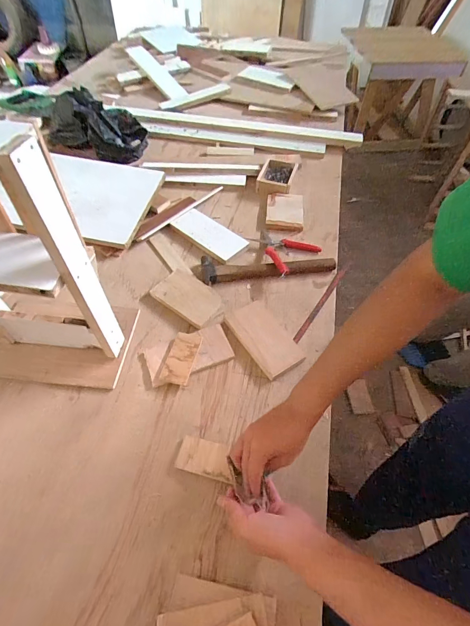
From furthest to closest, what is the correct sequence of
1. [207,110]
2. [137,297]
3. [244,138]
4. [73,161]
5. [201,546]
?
[207,110] > [244,138] > [73,161] > [137,297] > [201,546]

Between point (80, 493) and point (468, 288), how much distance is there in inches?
23.23

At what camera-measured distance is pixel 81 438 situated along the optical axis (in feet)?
1.772

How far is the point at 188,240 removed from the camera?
0.796m

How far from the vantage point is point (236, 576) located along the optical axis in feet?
1.400

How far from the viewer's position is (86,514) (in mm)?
478

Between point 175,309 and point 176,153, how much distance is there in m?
0.693

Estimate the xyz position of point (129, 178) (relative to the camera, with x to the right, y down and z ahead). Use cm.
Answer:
(-29.6, -37.8, 91.5)

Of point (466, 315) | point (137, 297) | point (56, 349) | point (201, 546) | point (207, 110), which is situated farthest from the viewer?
point (207, 110)

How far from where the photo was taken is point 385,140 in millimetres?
2437

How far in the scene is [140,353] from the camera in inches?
24.45

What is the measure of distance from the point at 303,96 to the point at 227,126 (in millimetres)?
389

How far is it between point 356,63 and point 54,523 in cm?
295.7

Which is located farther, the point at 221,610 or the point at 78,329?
the point at 78,329

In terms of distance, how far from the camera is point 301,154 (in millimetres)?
1053

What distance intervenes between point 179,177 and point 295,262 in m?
0.448

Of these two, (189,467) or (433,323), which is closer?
(433,323)

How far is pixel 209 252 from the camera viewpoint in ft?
2.529

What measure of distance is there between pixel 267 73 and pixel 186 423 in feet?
4.723

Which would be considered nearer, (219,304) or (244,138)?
(219,304)

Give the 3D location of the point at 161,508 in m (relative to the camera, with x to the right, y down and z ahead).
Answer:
(-0.109, 0.290, 0.482)

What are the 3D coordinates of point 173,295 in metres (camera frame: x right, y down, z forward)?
(-0.130, -0.037, 0.685)

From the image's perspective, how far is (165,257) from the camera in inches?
30.33
